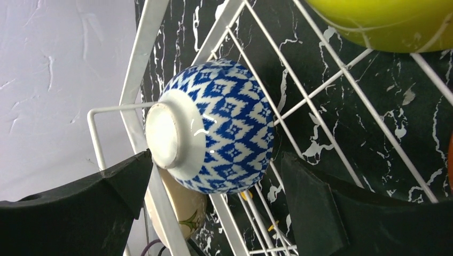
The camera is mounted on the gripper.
Project the fingertip-to-dish rack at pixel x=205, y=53 vector onto the approach axis: how long is it?
(a) 9.7 cm (b) 30.3 cm (c) 17.1 cm
(a)
Looking down the gripper's axis, how far ahead of the tips is the blue-patterned bowl at pixel x=210, y=125? [centimeters]
1.7 cm
How much does the wrist need to advance for the fingertips to be even with the beige bowl at pixel x=187, y=200?
(a) 8.3 cm (b) 4.1 cm
(b)
Could you work out how far sideways the hand must move to line up with the dish rack? [centimeters]
0.9 cm left
Determine how far the end effector tips are from the yellow-green bowl at pixel x=395, y=26.
(a) 18.0 cm (b) 11.0 cm
(b)
You're trying to reach the beige bowl at pixel x=187, y=200. Move left or right?
(a) right (b) left
(b)
Find the left/right offset of the blue-patterned bowl at pixel x=210, y=125 relative to the tips of the gripper. [centimeters]
0.3 cm left
